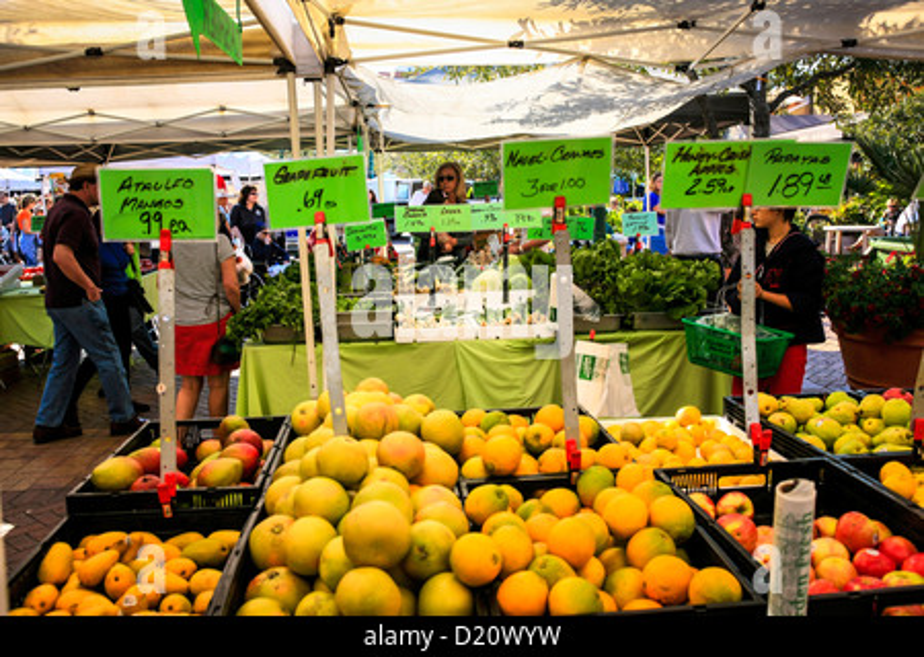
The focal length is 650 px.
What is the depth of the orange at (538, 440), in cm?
235.4
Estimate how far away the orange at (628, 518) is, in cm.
176.1
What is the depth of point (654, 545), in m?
1.676
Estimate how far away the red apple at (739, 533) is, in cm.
186.9
